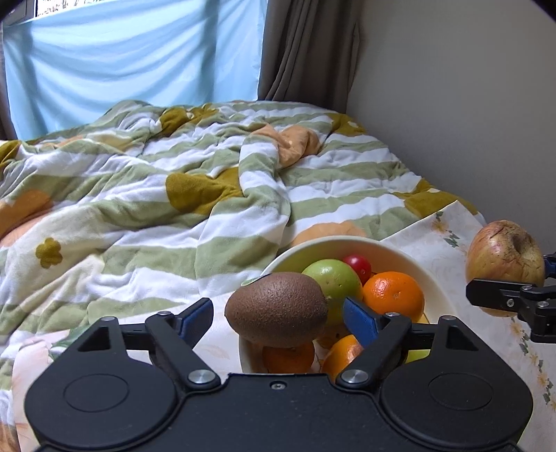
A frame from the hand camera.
Operator: If this were one lens of a stereo pair, which would show the larger disparity between left and right images: the cherry tomato at x=360, y=261 or the kiwi at x=282, y=311?
Robot: the kiwi
Operator: Suppose the image is mirrored so that its left and right trade places. Is the bowl at x=383, y=256 then on the left or right side?
Robot: left
Operator: Rebuilding this photo as paper cutout layers, should the kiwi at x=282, y=311 be placed in front of the cherry tomato at x=360, y=261?
Robot: yes
